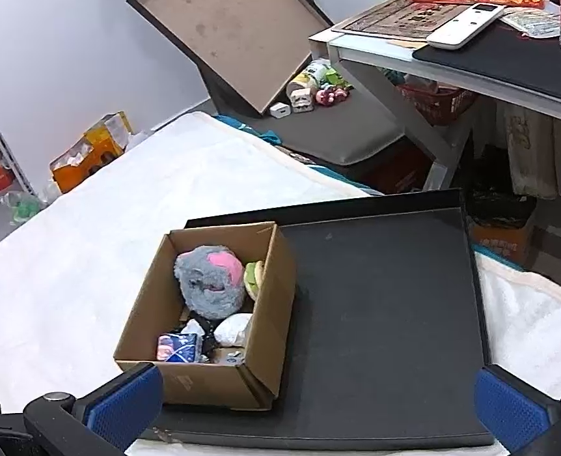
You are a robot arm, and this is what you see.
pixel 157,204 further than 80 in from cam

No

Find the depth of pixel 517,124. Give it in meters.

That's 0.786 m.

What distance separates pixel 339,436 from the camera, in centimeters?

Somewhere near 44.9 cm.

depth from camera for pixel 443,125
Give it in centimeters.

86.2 cm.

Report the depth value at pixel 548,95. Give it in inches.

Approximately 16.4 in.

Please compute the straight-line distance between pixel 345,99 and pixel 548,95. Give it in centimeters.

Best guess: 66.9 cm.

